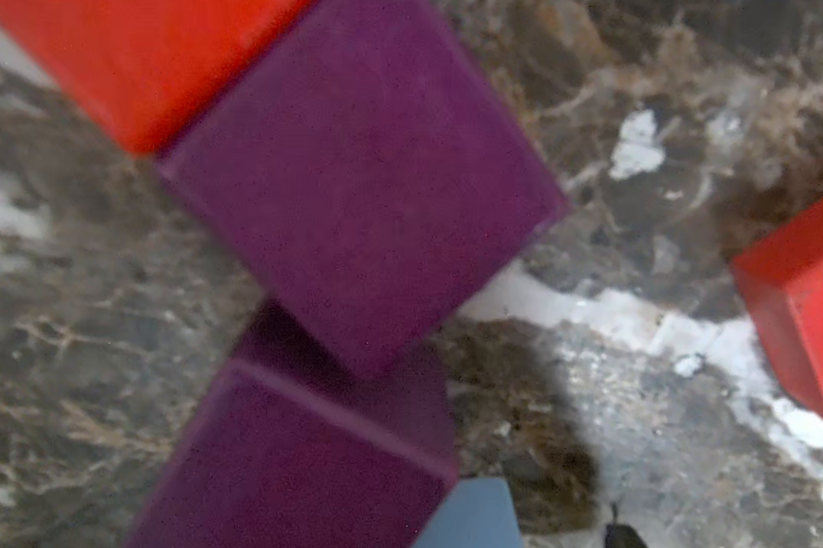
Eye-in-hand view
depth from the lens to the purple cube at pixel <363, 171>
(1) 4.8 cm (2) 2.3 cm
1
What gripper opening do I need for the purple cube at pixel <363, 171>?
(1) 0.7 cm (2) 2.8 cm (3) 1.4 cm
2
